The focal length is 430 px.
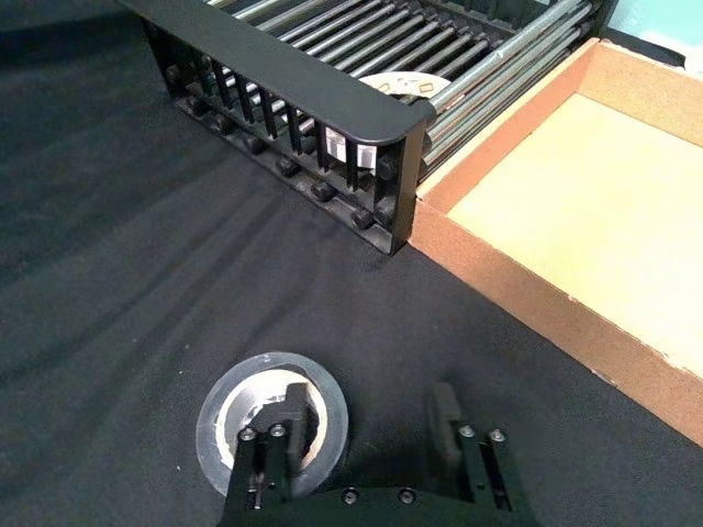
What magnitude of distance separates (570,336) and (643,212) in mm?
112

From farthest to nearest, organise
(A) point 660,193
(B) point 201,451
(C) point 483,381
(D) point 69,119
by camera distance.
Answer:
(D) point 69,119, (A) point 660,193, (C) point 483,381, (B) point 201,451

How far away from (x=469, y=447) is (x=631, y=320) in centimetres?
12.4

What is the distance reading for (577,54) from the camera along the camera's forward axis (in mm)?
282

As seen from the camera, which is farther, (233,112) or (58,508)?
(233,112)

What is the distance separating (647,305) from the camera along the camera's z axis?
0.22 metres

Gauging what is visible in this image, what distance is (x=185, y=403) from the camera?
0.20m

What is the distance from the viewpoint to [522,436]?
185 millimetres

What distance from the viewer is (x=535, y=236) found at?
0.805 feet

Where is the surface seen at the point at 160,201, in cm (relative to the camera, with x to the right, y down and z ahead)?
(-12.1, -4.3, 26.9)

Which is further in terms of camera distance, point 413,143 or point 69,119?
point 69,119

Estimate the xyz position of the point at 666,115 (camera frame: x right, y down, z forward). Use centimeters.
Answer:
(21.1, -10.4, 29.0)

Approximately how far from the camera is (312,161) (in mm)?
256

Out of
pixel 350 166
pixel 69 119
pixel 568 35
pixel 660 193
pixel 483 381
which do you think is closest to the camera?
pixel 483 381

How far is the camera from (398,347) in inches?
8.28

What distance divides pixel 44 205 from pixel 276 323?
0.18 m

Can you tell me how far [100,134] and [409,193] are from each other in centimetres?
24.0

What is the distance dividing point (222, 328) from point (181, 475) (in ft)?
0.23

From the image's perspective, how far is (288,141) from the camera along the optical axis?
268mm

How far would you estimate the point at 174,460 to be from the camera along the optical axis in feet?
0.60

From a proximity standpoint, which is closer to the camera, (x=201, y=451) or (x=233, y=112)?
(x=201, y=451)

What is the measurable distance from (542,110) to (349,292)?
182mm

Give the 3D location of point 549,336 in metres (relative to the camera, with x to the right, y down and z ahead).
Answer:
(0.094, 0.032, 0.208)
